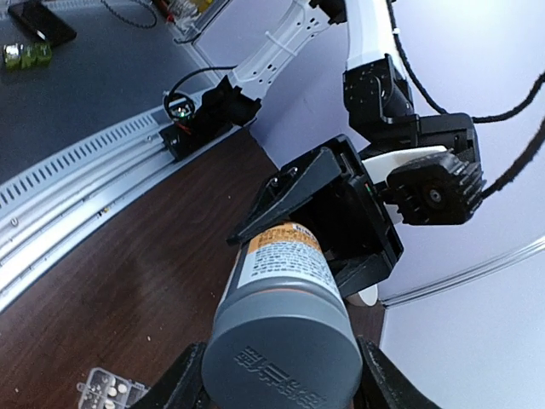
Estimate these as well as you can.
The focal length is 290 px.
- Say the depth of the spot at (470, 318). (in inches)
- 24.4 in, roughly.
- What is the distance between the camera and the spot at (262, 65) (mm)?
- Its depth is about 440 mm.
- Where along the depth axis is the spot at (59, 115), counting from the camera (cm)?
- That's 35.1 cm.
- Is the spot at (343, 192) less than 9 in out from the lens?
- yes
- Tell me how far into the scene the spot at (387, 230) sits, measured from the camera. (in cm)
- I'd say 19.0 cm.
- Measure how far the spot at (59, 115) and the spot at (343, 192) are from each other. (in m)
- Estimated: 0.440 m.
